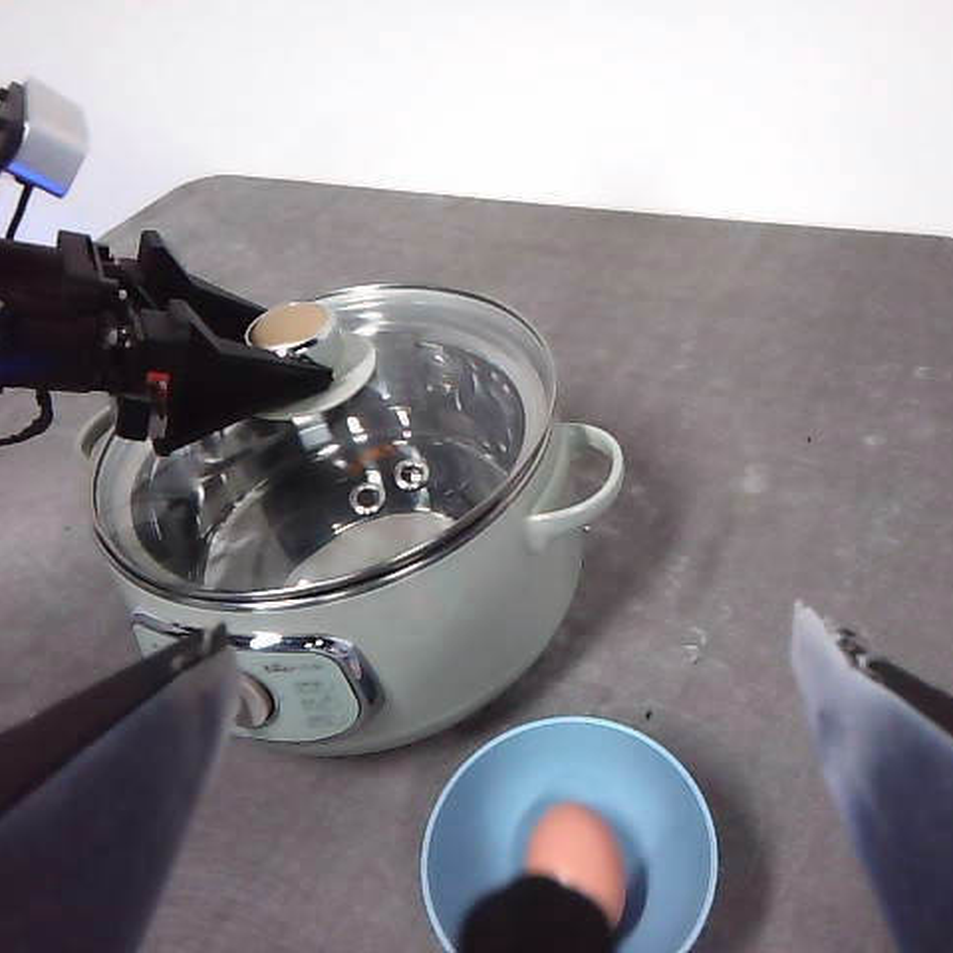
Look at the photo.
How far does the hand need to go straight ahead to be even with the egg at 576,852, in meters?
Close to 0.178 meters.
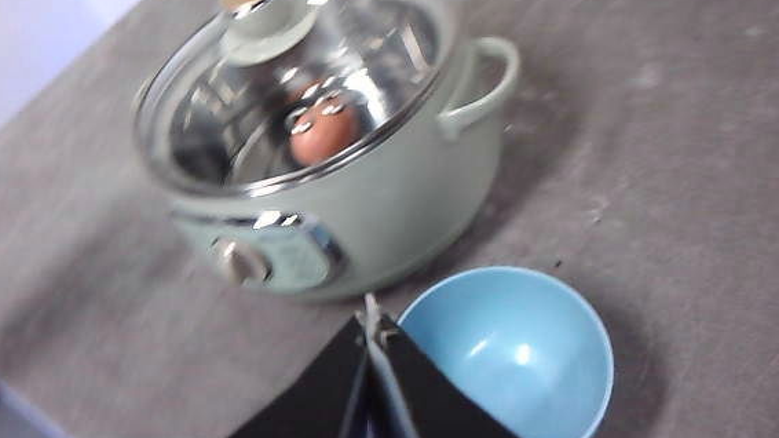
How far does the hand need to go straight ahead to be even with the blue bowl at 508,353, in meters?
Close to 0.200 meters.
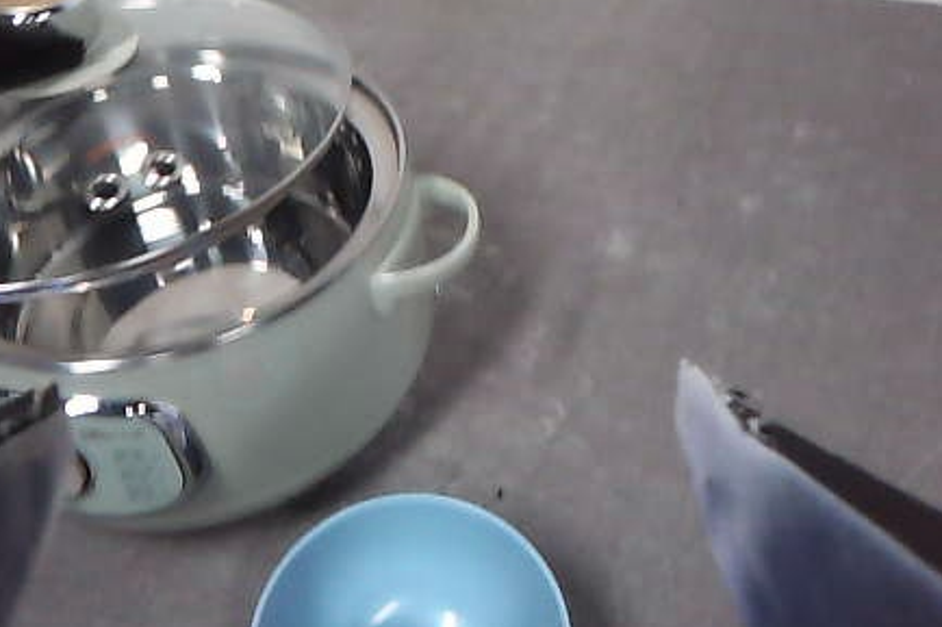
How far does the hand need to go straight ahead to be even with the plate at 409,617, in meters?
Close to 0.208 meters.
